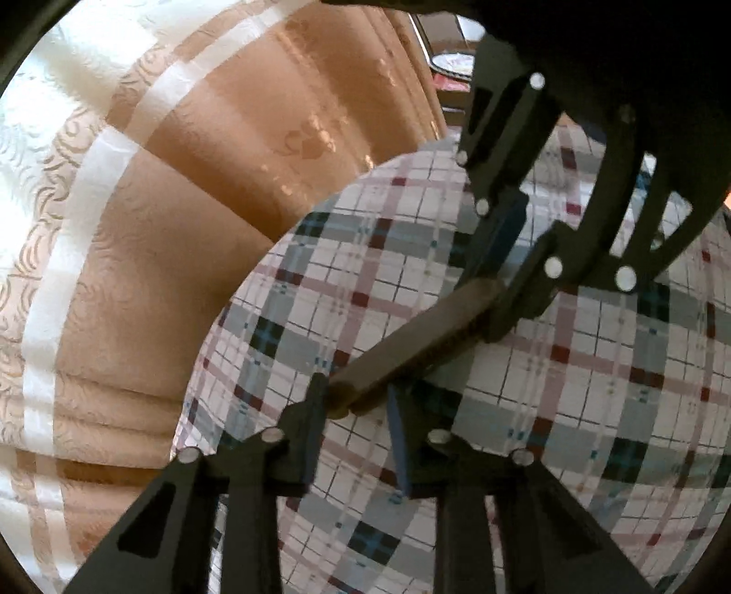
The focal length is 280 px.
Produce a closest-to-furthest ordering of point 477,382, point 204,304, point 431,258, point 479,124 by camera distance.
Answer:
point 479,124, point 477,382, point 431,258, point 204,304

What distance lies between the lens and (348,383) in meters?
0.118

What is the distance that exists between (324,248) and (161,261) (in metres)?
0.135

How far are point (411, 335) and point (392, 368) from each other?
0.016 meters

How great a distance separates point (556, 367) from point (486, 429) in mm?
44

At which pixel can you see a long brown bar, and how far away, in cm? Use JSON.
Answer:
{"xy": [411, 350], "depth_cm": 11.3}

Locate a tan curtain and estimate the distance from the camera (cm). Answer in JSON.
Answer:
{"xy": [206, 206], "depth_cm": 18.6}

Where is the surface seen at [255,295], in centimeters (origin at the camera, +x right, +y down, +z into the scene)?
(-7.2, -1.2, 18.6)

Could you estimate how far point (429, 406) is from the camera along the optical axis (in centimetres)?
12.5

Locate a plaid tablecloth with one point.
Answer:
[594,411]

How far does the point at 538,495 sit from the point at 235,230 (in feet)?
0.831

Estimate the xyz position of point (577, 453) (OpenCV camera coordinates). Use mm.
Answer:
(101, 64, 86)

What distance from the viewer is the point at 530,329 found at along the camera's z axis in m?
0.114

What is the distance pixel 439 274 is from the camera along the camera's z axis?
0.140 meters

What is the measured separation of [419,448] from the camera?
0.244ft

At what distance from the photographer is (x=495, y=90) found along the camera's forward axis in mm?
78

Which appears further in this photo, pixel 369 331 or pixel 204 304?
pixel 204 304

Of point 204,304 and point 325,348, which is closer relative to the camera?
point 325,348

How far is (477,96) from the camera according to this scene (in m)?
0.089

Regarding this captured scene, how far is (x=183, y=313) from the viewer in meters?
0.213
